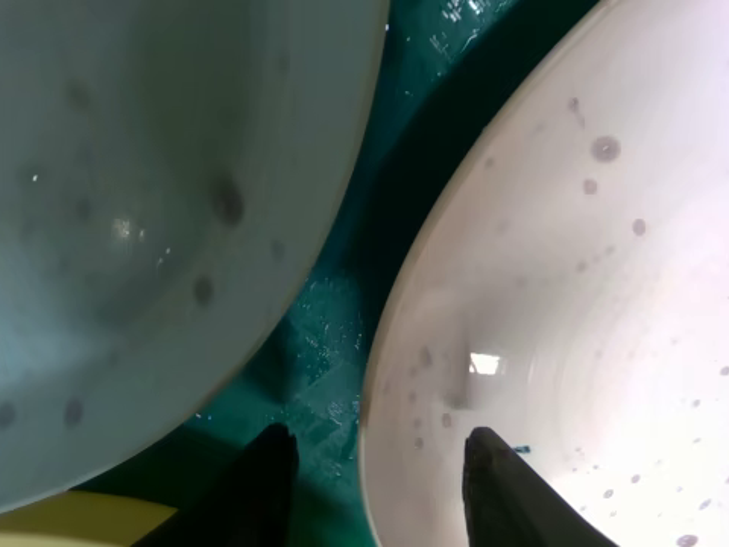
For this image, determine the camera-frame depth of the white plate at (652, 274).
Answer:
~98 mm
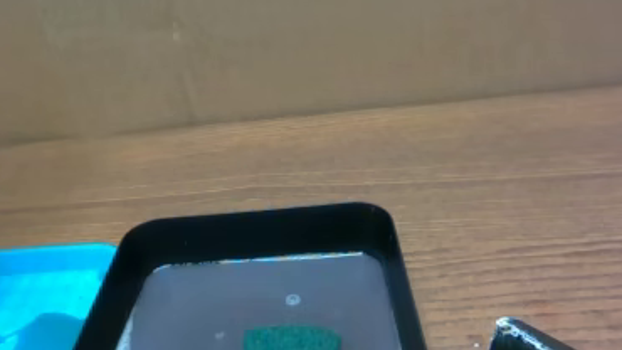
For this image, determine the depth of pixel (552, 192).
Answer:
~451 mm
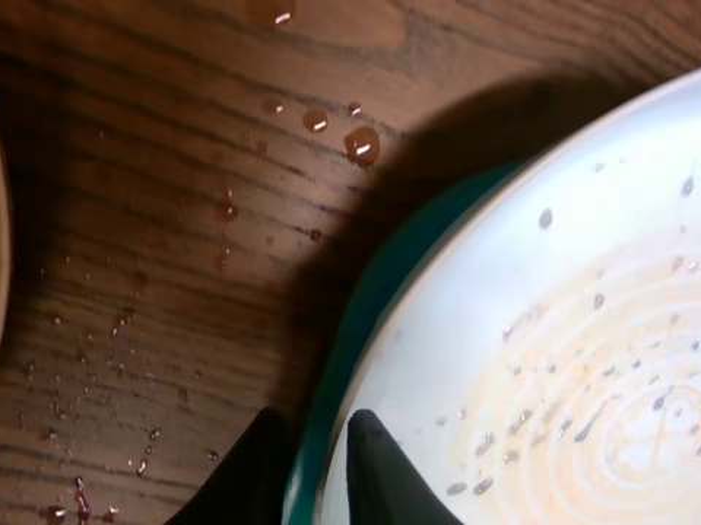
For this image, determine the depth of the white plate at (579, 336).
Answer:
~112 mm
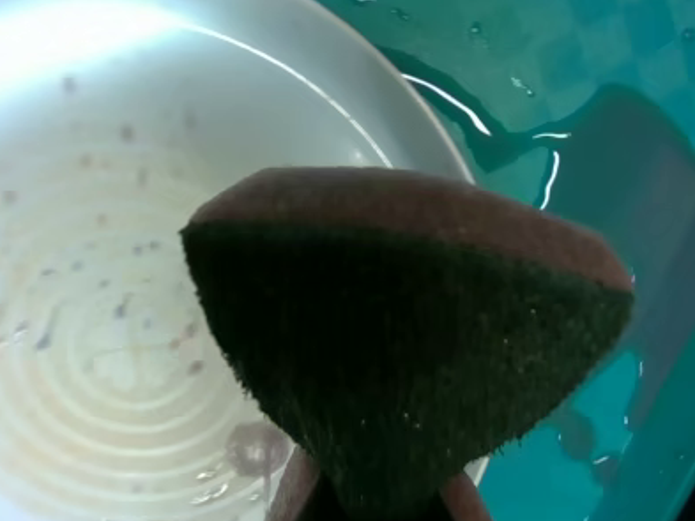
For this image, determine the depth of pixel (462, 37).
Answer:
~143 mm
